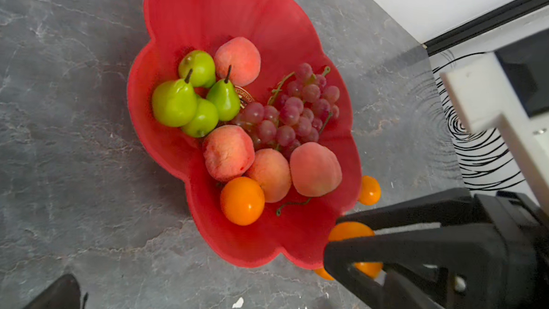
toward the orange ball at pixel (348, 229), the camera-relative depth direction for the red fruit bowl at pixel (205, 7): closer
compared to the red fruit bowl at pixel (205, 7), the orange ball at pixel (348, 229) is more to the right in this shot.
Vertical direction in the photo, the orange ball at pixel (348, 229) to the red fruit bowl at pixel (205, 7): up.
